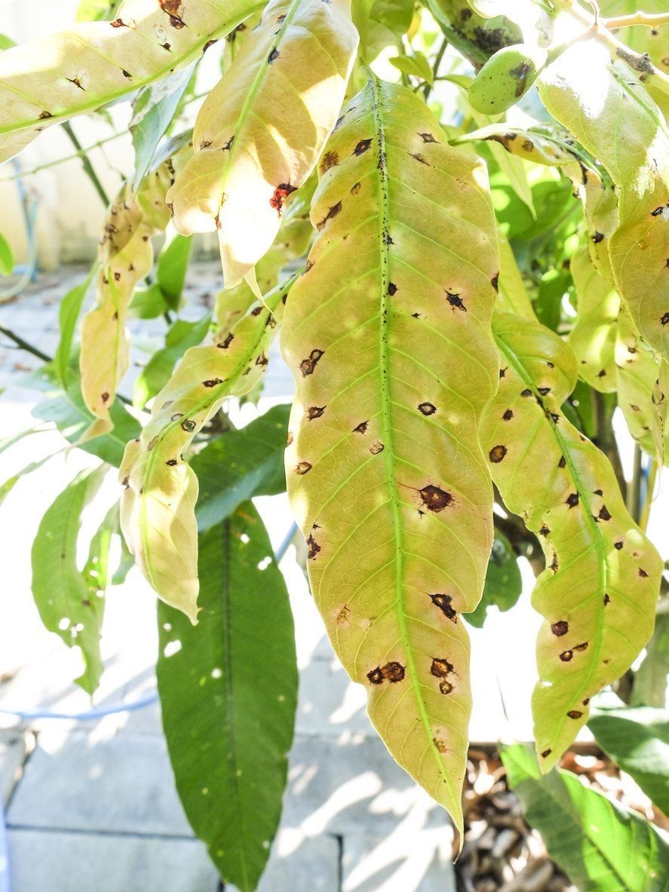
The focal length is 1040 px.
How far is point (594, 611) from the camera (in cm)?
40.7
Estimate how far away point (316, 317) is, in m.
0.332
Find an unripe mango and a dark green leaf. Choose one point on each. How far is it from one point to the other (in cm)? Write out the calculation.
Unripe mango: at (506, 78), depth ≈ 31.3 cm
Dark green leaf: at (66, 580), depth ≈ 58.5 cm
Gap across the image ≈ 27.5 cm
Depth gap = 58.5 − 31.3 = 27.2 cm
Straight-line distance = √(gap across the image² + depth gap²) = √(27.5² + 27.2²) = 38.7 cm
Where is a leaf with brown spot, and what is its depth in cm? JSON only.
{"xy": [378, 404], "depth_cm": 32.8}
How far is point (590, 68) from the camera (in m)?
0.321
